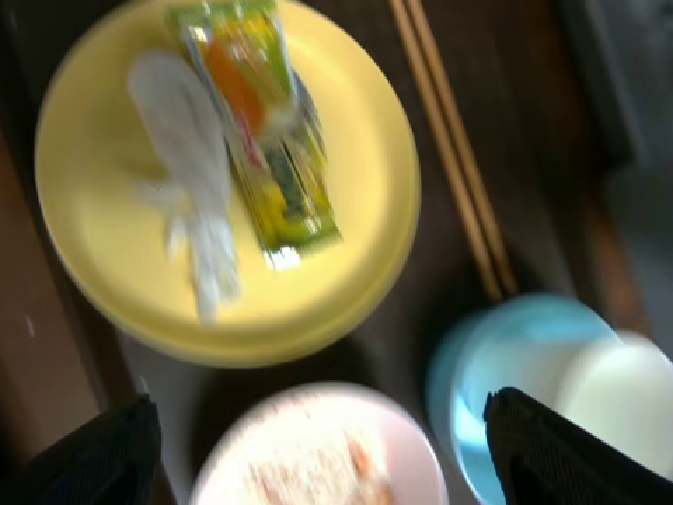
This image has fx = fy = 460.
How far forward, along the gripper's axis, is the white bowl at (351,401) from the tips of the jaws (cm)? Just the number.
9

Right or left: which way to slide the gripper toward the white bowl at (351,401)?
right

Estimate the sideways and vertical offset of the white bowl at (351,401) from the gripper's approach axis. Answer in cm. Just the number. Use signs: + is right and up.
2, -9

